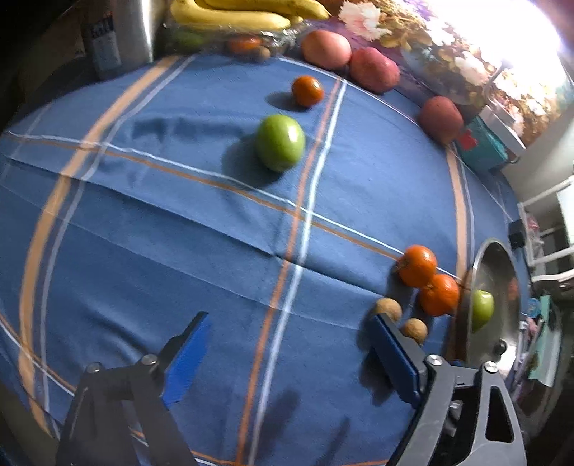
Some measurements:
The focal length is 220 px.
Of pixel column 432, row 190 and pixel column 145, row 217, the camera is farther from pixel column 432, row 190.
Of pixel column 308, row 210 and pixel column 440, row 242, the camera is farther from pixel column 440, row 242.
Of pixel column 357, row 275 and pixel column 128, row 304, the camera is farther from pixel column 357, row 275.
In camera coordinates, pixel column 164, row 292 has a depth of 0.128 m.
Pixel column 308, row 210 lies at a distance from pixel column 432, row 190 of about 0.173 m.
